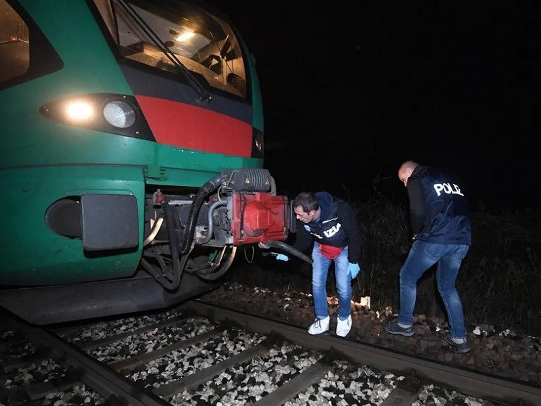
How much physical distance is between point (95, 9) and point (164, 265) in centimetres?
211

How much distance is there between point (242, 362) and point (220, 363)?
19cm

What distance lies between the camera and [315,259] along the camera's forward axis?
14.3 feet

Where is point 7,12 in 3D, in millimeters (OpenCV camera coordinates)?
(-1924, -1391, 3211)

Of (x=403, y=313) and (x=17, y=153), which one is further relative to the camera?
(x=403, y=313)

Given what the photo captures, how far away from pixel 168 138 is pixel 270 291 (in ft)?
9.13

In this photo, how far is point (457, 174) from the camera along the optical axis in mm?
20077

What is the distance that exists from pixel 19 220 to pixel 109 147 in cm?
79

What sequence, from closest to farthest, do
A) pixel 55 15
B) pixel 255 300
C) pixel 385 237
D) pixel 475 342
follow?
1. pixel 55 15
2. pixel 475 342
3. pixel 255 300
4. pixel 385 237

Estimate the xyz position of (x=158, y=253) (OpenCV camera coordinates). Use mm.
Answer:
(-995, 448, 3896)

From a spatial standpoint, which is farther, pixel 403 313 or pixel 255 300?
pixel 255 300

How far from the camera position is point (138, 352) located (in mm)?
3927

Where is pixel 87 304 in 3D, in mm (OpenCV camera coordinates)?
(-1559, 868, 3740)

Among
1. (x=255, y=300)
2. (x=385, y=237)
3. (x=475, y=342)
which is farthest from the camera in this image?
(x=385, y=237)

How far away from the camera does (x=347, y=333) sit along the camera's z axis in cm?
410

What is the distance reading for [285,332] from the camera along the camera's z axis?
3968 millimetres

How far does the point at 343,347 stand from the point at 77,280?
6.99 feet

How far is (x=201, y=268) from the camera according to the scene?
412 centimetres

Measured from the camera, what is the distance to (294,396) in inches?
121

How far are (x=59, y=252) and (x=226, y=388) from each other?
1.53 metres

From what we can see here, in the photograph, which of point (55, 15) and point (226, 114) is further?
point (226, 114)

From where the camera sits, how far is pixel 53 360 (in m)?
3.74

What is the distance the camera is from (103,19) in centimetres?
309
